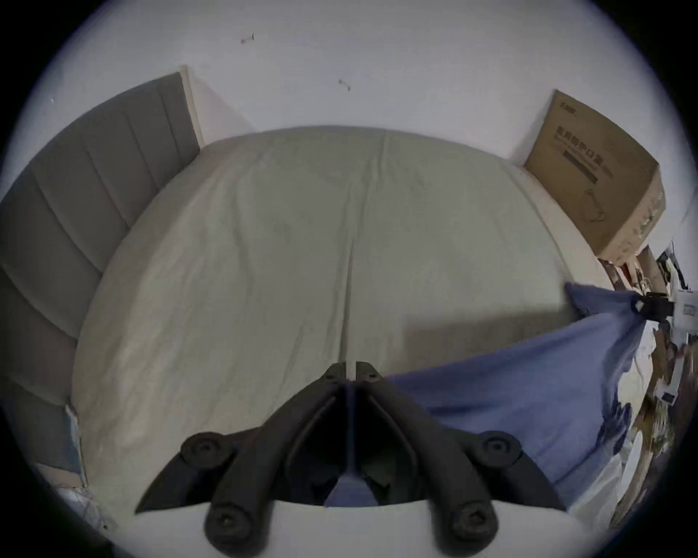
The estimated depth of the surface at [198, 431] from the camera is 14.2 cm.
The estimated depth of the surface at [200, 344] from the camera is 19.6 cm.
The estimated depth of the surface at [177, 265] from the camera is 25.5 cm.
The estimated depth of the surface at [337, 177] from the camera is 38.8 cm.
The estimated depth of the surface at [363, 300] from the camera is 23.9 cm.
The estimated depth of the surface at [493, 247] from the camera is 30.7 cm.
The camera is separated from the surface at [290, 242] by 28.4 cm.
